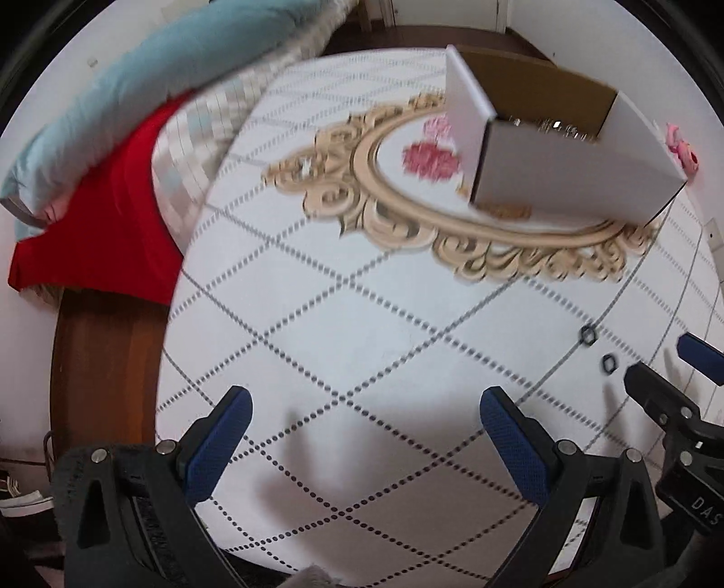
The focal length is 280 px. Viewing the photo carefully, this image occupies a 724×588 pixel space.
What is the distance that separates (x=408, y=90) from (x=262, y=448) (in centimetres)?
33.8

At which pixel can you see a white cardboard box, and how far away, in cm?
(565,176), 12.3 cm

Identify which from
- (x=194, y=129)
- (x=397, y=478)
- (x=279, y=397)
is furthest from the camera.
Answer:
(x=194, y=129)

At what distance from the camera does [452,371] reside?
5.55 inches

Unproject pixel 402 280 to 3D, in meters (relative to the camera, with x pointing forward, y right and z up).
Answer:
(0.161, 0.022, 0.016)

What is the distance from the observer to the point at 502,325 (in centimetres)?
14.3

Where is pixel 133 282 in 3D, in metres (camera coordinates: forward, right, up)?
(0.417, -0.467, 0.049)

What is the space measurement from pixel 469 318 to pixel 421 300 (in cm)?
3.0

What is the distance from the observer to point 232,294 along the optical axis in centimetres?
17.5

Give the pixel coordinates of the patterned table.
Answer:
[362,325]

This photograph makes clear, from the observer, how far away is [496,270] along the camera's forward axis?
0.15 metres

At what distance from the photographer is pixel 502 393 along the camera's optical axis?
0.326 ft

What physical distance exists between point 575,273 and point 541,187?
60mm

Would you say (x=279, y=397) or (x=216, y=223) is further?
(x=216, y=223)

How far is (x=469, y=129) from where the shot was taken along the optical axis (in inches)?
5.40

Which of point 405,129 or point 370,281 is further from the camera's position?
point 405,129

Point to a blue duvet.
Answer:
(136, 90)

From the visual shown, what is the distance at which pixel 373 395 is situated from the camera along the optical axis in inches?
5.64

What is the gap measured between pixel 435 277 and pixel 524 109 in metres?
0.20

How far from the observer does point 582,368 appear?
0.13 meters
